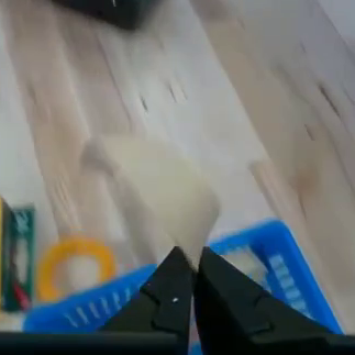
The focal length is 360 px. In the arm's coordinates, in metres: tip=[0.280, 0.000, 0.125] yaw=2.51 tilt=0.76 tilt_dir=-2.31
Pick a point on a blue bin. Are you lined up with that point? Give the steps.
Blue bin: pixel (272, 275)
Spot straight below the gripper: (152, 310)
Gap right in the image ≈ 0.074 m
Gap up in the image ≈ 0.019 m
Image right, in the arm's axes = (cos(yaw), sin(yaw)) = (cos(2.51), sin(2.51)) = (-0.807, 0.590)
Image up, in the arm's axes = (-sin(yaw), cos(yaw)) = (-0.590, -0.807)
Move = gap right × image right + gap up × image up = 0.074 × (-0.807, 0.590) + 0.019 × (-0.590, -0.807) = (-0.071, 0.028) m
Target = tip + move = (0.280, 0.000) + (-0.071, 0.028) = (0.209, 0.028) m
Distance to move = √((-0.071)² + 0.028²) = 0.076 m
Lined up (within 0.02 m)? 0.076 ≥ 0.02, so no
